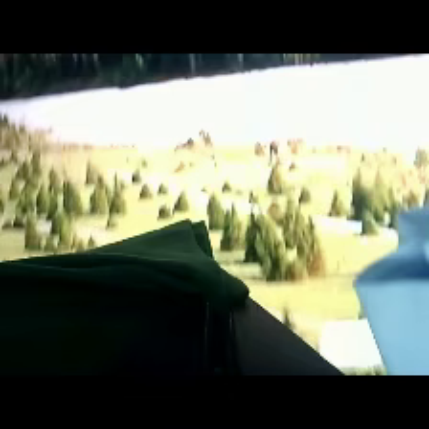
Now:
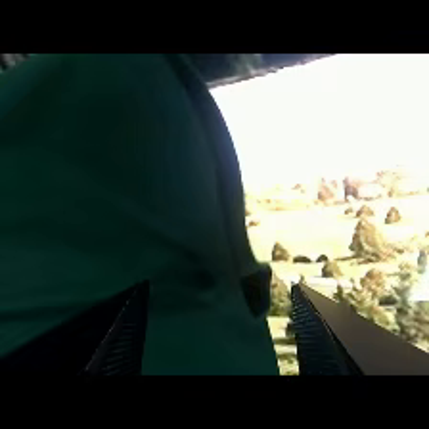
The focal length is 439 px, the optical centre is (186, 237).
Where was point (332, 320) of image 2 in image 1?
on the gripper
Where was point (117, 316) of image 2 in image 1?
on the gripper
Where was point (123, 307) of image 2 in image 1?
on the gripper
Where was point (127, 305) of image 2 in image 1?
on the gripper
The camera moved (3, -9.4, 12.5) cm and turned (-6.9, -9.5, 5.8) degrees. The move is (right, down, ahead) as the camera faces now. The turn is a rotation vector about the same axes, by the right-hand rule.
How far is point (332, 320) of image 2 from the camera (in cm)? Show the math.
Same point in image 1: it moves with the camera, so can't triangulate
Estimated depth: about 14.4 cm
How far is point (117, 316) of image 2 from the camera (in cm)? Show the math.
Same point in image 1: it moves with the camera, so can't triangulate
Estimated depth: about 14.5 cm
